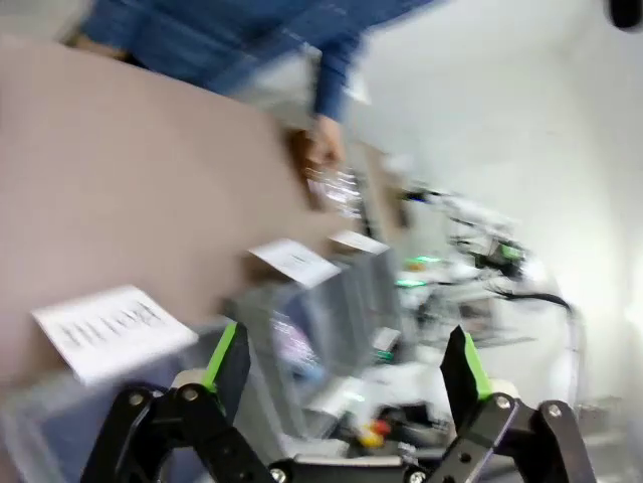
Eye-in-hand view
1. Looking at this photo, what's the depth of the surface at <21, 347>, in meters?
Roughly 0.218 meters from the viewpoint.
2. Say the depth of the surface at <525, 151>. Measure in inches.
Close to 89.6 inches.
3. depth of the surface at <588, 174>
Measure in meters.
It's roughly 2.136 meters from the lens.
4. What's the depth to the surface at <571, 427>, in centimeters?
Depth: 8.2 centimeters.
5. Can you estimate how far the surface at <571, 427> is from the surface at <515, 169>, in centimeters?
Straight line: 266.8 centimeters.
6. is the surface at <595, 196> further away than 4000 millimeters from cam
no
